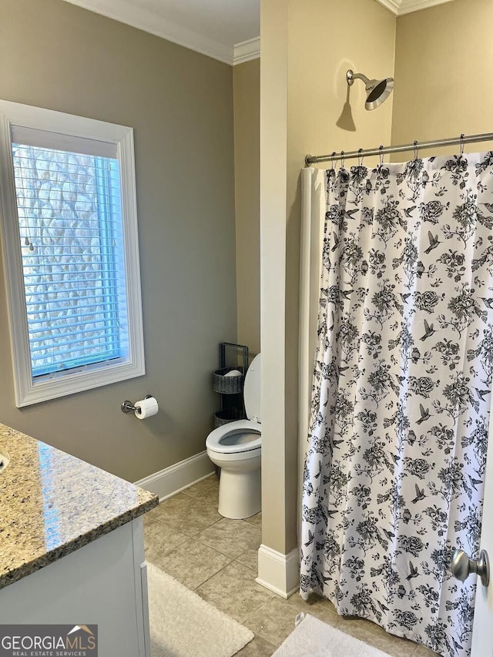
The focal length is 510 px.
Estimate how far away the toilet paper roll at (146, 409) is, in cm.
283.8
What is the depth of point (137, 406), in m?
2.838
